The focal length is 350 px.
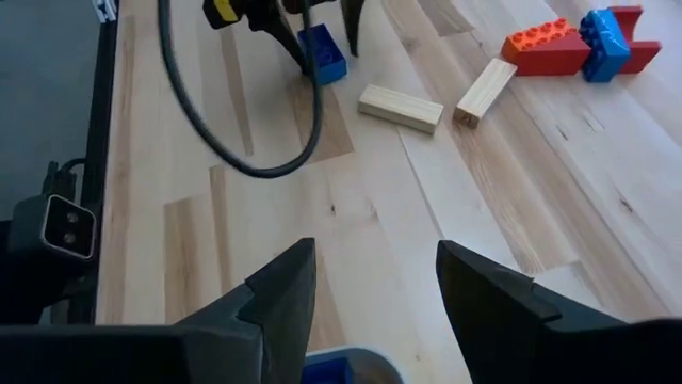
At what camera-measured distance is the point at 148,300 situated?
0.265 m

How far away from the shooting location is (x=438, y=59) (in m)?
0.361

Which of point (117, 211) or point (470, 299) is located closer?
point (470, 299)

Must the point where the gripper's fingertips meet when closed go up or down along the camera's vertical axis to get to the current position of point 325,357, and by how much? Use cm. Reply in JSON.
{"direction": "down", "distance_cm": 6.0}

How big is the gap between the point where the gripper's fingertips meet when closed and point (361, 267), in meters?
0.160

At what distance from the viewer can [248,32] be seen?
40.8 centimetres

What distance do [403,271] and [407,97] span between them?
0.160 metres

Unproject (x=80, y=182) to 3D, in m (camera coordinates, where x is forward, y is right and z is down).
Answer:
(0.321, -0.250, -0.008)

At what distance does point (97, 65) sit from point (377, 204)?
1.226 feet

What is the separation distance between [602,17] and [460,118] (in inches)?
6.54

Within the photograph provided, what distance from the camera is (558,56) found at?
321 mm

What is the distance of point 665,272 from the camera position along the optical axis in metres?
0.244

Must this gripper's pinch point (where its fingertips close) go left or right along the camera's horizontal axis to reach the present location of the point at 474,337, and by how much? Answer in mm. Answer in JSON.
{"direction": "right", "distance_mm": 19}

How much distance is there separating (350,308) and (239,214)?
4.81 inches

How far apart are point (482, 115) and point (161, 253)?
0.297 metres

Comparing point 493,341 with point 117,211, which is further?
point 117,211

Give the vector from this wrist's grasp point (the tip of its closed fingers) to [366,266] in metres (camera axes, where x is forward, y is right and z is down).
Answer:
(0.155, 0.004, 0.038)

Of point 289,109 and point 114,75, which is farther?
point 114,75

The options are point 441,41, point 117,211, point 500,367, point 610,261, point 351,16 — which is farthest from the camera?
point 441,41

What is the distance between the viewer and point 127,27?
433mm

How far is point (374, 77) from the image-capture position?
1.169 ft

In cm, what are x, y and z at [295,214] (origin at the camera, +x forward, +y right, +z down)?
(29.0, -4.3, 1.9)

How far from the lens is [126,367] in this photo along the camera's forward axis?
36mm

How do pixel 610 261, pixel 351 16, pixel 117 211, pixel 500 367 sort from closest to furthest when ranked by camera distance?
pixel 500 367, pixel 610 261, pixel 117 211, pixel 351 16

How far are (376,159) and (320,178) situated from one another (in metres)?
0.053

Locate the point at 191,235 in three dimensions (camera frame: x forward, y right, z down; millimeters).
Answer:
(289, -131, 36)

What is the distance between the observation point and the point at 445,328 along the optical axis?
0.784 ft
